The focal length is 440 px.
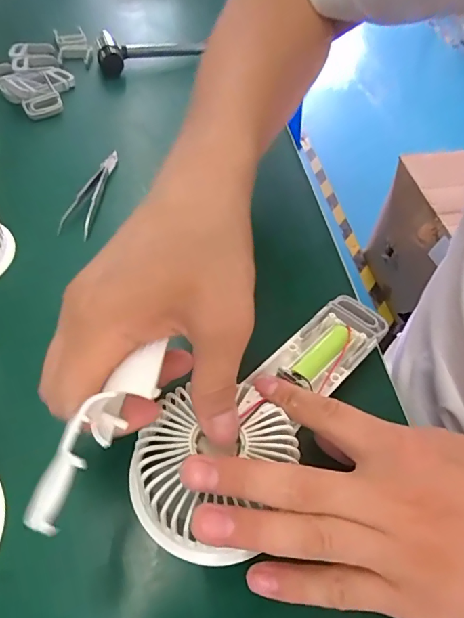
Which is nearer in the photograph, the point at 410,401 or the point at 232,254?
the point at 232,254

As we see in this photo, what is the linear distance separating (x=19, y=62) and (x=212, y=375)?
0.530 m

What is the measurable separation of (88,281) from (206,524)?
0.112 metres

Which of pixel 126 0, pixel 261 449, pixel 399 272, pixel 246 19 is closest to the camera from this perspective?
pixel 261 449

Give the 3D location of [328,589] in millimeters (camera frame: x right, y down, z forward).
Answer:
(41, 120, 185)

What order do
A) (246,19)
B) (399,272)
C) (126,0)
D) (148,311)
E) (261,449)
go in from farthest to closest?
(399,272) → (126,0) → (246,19) → (261,449) → (148,311)

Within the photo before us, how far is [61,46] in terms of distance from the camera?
0.577m

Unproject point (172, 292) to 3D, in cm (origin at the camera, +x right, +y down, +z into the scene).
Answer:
(-2.4, -0.6, 17.8)

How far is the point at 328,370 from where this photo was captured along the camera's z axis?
0.863 feet

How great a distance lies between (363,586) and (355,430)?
0.212 ft

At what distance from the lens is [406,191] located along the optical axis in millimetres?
1177

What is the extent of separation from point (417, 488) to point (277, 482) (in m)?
0.059

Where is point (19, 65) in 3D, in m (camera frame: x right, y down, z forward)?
(-0.251, -0.285, 0.529)

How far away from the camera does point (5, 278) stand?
1.053 feet

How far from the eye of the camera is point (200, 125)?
0.730 feet

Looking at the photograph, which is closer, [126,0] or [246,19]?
[246,19]

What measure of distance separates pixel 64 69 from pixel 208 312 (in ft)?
1.647

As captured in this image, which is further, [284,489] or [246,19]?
[246,19]

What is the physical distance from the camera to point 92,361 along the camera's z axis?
0.173 m

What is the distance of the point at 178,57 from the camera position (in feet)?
1.887

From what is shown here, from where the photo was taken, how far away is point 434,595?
0.588 feet

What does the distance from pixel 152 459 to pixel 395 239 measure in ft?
3.715

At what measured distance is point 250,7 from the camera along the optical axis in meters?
0.284
